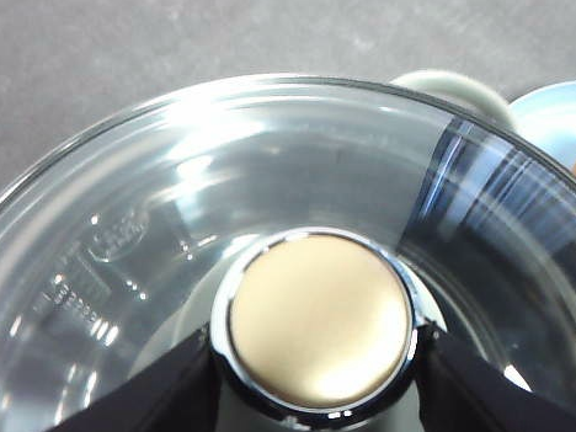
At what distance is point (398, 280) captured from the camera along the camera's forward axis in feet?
0.37

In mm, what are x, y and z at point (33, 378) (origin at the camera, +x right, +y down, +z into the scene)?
(-90, 58, 203)

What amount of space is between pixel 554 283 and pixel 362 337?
132 millimetres

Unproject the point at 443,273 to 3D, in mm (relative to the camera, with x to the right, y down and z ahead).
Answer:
(69, 26, 245)

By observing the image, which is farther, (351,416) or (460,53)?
(460,53)

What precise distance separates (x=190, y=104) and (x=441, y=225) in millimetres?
115

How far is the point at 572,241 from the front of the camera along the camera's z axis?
0.20 meters

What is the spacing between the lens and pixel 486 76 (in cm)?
40.4

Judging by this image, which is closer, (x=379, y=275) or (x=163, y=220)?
(x=379, y=275)

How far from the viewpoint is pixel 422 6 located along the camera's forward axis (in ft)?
1.42

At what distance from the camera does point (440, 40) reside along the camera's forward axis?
41.8 centimetres

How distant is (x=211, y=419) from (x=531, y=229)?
0.491ft

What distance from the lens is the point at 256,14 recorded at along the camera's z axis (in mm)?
427

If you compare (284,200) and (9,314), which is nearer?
(9,314)

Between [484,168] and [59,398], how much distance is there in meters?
0.18

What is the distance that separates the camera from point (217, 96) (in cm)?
22.4

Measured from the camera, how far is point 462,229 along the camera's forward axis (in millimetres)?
230

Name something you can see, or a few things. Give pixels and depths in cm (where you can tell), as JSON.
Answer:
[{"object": "glass lid", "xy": [160, 246]}, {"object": "plate", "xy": [555, 124], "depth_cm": 37.6}, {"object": "pale knob", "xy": [316, 320], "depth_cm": 10.8}]
